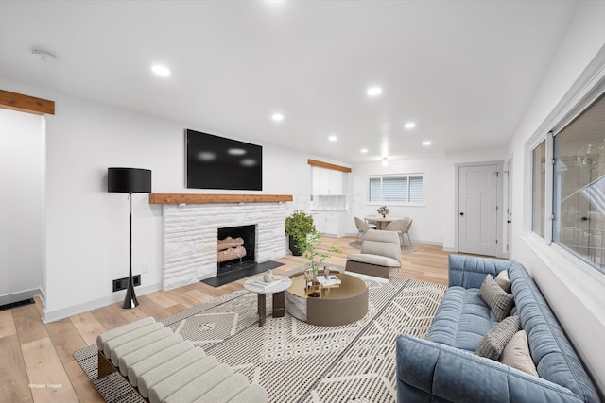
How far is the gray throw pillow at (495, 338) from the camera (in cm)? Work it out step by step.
Edge pixels: (515, 315), (484, 357)
Real size ≈ 29.4 cm
Size in pixels = √((515 − 484)² + (357 − 315)²) = 52 px
Focal length ≈ 260 px
Distance = focal length × real size / size in pixels = 260 × 29.4 / 52 = 147.0 cm
